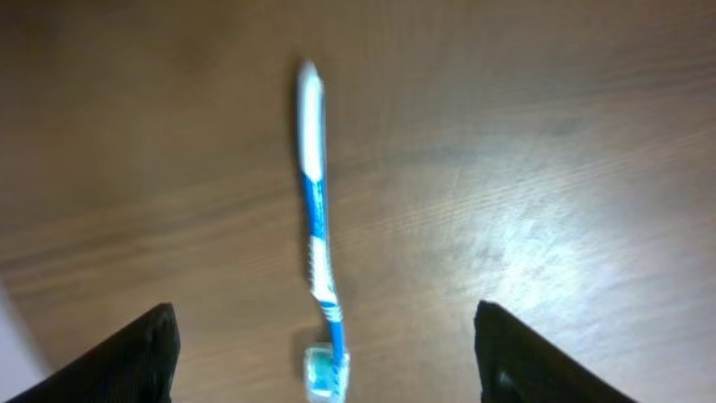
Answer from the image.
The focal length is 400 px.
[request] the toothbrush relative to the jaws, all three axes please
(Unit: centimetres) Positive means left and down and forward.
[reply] -0.5, 11.3, 9.0
